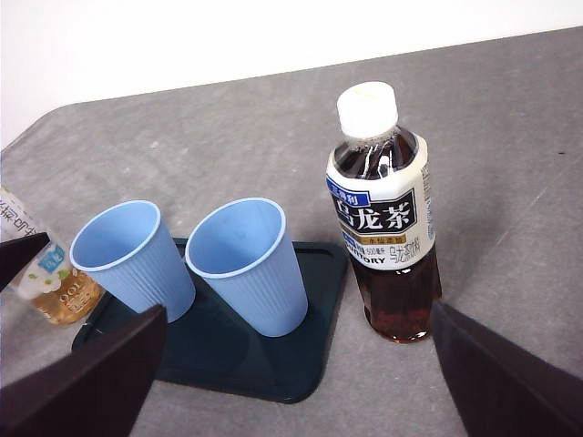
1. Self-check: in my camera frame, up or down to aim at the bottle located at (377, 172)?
up
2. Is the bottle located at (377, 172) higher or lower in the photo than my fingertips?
higher
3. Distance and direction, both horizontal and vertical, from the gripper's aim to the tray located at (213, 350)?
7.8 cm to the left, 17.7 cm down
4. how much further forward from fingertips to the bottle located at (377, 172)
11.2 cm
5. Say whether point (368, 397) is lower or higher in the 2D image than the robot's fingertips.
lower
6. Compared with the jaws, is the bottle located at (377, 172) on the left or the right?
right
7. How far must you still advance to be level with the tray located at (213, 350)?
20.0 cm
